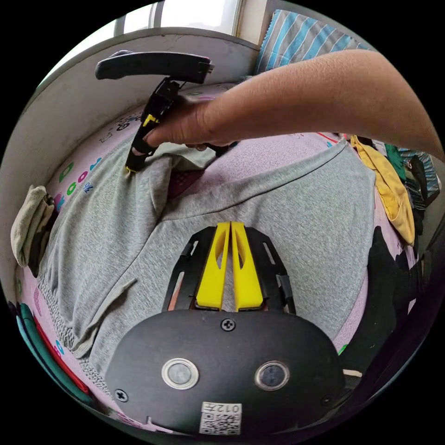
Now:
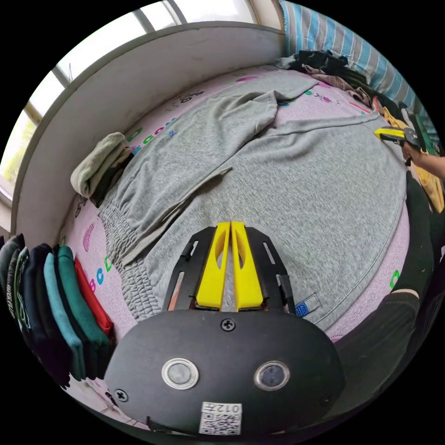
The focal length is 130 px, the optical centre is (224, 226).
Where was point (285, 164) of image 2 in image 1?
hidden
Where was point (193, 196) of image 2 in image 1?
[105, 317]
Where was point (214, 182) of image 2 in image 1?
[121, 301]
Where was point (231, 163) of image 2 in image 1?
[137, 274]
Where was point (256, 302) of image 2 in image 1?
on the gripper
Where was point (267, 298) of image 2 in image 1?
on the gripper
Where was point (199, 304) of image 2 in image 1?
on the gripper
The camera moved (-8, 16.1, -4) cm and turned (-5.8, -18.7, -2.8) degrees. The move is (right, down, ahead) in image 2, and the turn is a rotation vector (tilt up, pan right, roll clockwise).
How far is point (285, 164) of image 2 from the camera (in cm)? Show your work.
Same point in image 1: hidden, so can't triangulate
Depth: about 20.4 cm
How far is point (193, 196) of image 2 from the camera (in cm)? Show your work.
Same point in image 1: (105, 317)
Lens distortion: too large to triangulate
Depth: about 21.3 cm
